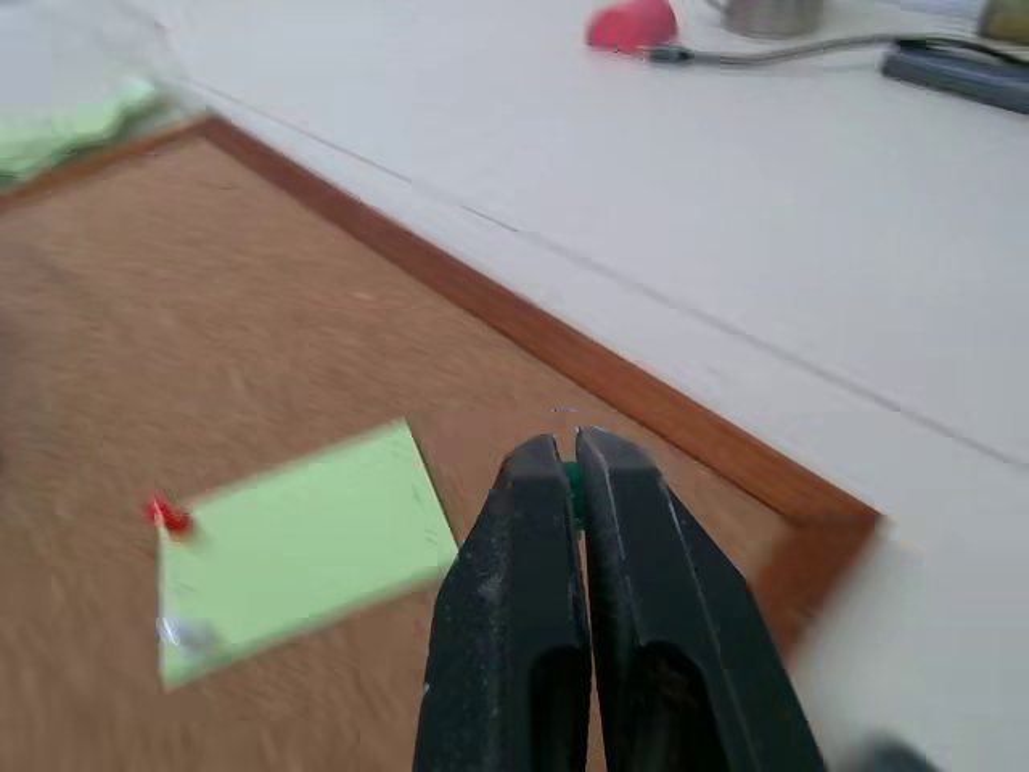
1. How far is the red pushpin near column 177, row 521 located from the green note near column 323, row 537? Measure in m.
About 0.041 metres
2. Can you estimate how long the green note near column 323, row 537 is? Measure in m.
About 0.076 metres
